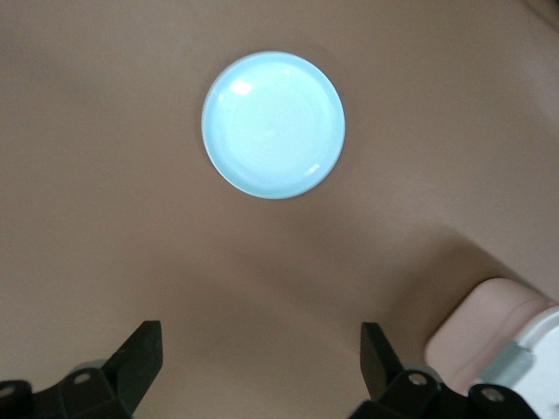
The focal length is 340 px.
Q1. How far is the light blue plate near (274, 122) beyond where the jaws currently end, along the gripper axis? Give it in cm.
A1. 30.3

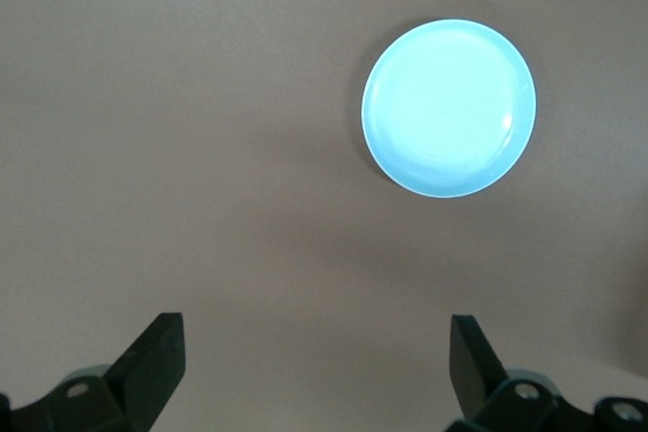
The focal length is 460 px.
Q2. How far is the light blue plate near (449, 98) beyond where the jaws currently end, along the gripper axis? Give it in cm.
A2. 33.2

